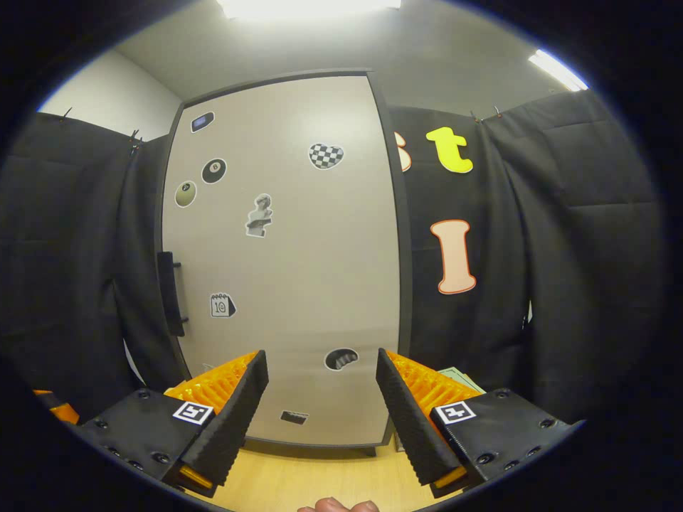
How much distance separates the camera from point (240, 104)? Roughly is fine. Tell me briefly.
28 centimeters.
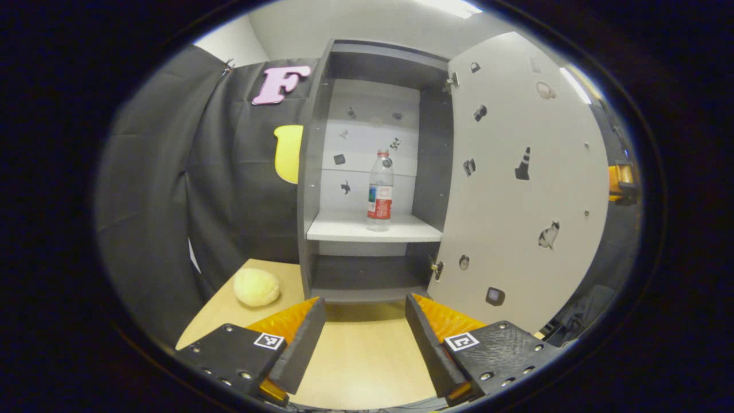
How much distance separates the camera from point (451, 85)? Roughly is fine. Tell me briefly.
37 centimeters.
